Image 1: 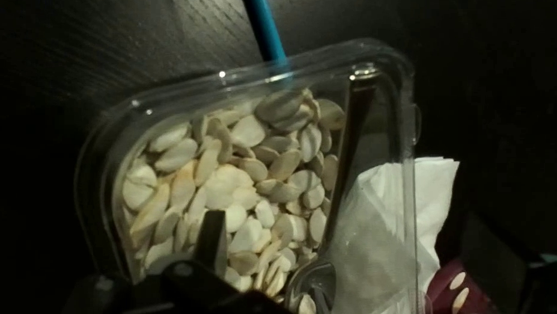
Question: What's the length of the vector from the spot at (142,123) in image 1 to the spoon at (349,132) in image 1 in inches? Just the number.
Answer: 3.3

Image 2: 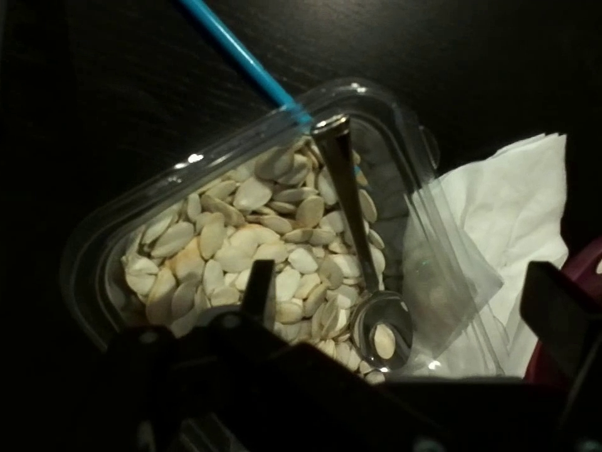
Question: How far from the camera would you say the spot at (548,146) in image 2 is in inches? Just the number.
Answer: 10.5

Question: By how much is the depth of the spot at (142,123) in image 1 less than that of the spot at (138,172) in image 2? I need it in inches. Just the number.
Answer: 2.7

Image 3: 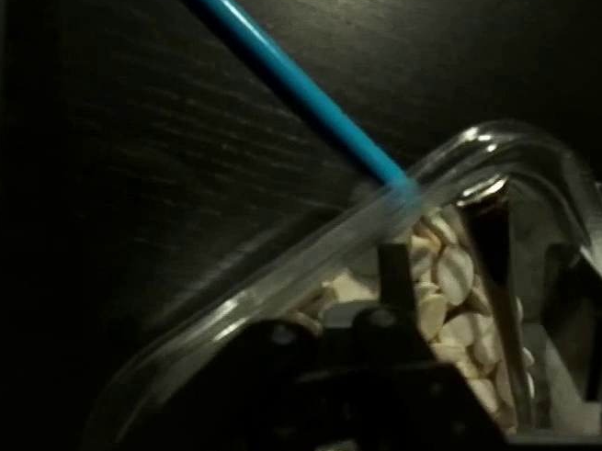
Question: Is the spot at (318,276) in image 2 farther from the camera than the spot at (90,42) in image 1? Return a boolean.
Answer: True

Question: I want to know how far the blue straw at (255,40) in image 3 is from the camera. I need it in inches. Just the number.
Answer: 7.7

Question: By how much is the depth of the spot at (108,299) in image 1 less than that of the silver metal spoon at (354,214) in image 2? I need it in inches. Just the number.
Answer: 3.6

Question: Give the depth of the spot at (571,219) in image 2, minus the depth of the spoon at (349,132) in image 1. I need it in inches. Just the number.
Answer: 4.6

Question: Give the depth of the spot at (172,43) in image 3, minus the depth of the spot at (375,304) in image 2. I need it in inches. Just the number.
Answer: -1.9

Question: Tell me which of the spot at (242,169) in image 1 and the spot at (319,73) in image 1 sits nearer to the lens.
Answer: spot at (319,73) in image 1

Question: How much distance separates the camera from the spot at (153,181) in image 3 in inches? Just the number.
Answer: 7.7

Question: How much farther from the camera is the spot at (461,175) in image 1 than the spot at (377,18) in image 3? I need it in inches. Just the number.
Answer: 5.1

